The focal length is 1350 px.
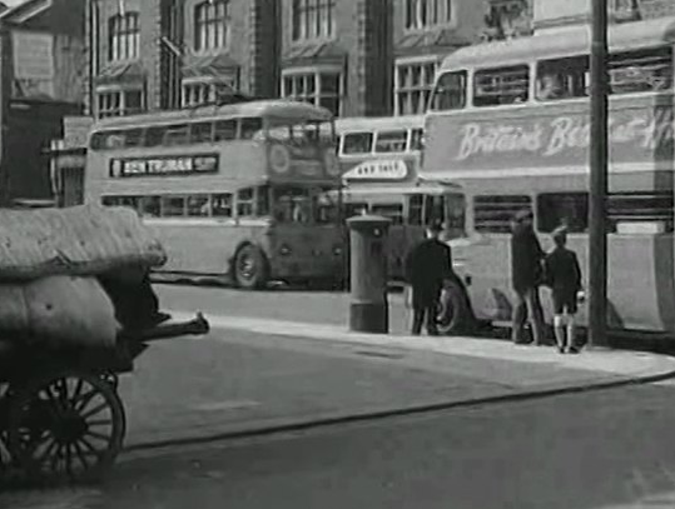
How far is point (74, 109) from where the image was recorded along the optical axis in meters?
66.7

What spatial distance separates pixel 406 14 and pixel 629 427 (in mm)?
36784

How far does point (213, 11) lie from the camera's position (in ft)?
181

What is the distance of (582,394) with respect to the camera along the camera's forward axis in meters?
14.3

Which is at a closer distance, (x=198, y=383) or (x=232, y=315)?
(x=198, y=383)

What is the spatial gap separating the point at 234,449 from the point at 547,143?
10329mm

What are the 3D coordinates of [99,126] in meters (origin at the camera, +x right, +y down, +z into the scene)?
(-6.69, -3.59, 38.11)

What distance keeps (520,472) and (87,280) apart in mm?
3318

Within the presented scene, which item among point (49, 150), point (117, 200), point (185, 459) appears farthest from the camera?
point (49, 150)

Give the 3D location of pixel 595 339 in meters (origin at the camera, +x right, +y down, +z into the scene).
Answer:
(3.47, 1.15, 18.15)

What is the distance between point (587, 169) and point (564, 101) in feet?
3.73

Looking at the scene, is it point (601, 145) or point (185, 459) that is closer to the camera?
point (185, 459)

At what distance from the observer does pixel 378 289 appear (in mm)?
20446

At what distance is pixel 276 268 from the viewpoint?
32.9 metres

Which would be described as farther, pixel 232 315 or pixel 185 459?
pixel 232 315

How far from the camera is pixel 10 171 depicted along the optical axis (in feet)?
210

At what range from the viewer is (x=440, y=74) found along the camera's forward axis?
21601 mm

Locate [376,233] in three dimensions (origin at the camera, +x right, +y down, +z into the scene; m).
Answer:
(0.59, -0.32, 20.61)

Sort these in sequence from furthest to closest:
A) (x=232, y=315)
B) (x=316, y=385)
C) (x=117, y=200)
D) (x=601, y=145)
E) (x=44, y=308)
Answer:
(x=117, y=200) > (x=232, y=315) > (x=601, y=145) > (x=316, y=385) > (x=44, y=308)

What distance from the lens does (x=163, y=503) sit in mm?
8531

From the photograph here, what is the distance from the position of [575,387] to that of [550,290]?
13.5 ft

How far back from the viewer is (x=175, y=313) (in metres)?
24.9

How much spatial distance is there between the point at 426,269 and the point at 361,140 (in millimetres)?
17725
